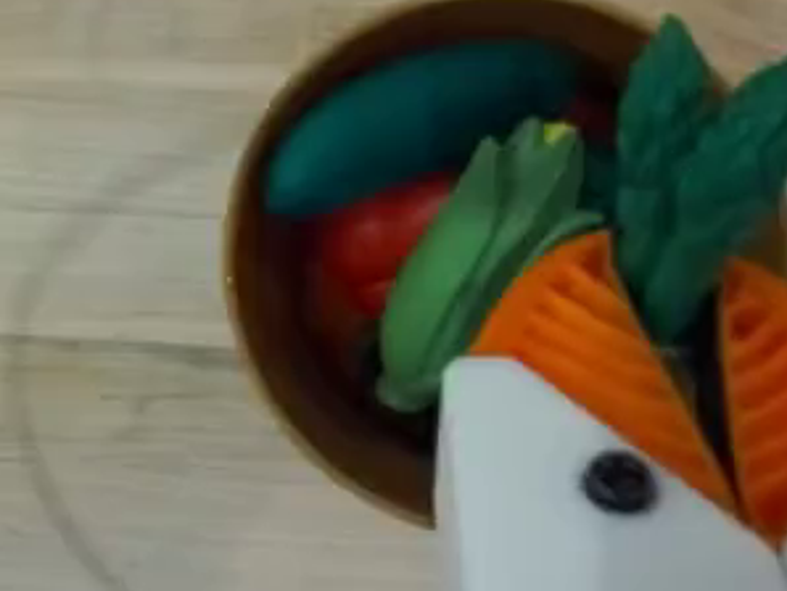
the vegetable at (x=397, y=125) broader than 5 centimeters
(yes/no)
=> No.
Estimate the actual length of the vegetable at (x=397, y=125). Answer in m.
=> ~0.092 meters.
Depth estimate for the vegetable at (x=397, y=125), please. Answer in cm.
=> ~26.7 centimeters.
